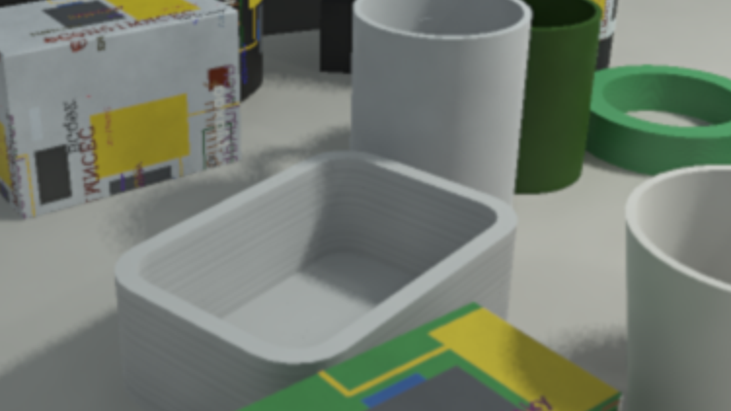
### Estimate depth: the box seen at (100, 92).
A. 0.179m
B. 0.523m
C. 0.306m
B

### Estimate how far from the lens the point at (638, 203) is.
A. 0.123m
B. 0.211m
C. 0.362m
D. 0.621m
C

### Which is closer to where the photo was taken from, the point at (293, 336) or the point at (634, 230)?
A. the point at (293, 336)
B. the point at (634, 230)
B

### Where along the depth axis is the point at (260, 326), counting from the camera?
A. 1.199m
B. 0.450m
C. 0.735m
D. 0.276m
B

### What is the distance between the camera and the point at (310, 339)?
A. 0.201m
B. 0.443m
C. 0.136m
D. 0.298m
B

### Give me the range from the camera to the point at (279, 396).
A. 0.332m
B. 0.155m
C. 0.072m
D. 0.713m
A

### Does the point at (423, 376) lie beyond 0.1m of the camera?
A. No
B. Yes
B

